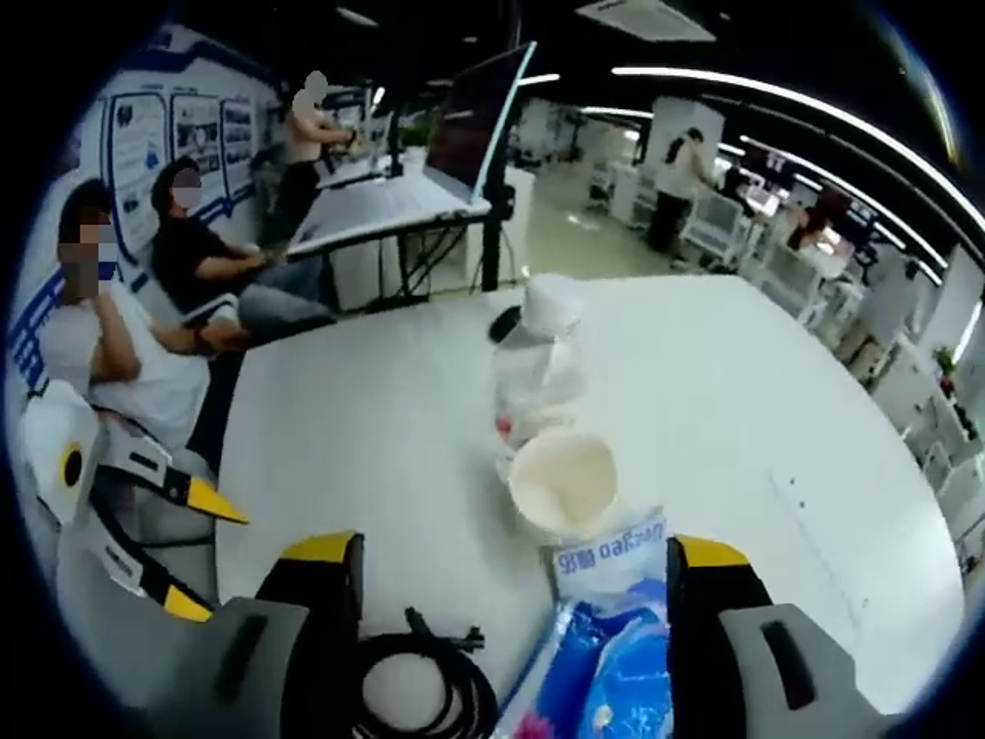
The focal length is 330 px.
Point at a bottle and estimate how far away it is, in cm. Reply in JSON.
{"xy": [539, 368], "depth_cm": 18.3}
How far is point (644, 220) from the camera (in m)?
3.083
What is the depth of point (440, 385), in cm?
35.6
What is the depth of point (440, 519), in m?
0.247
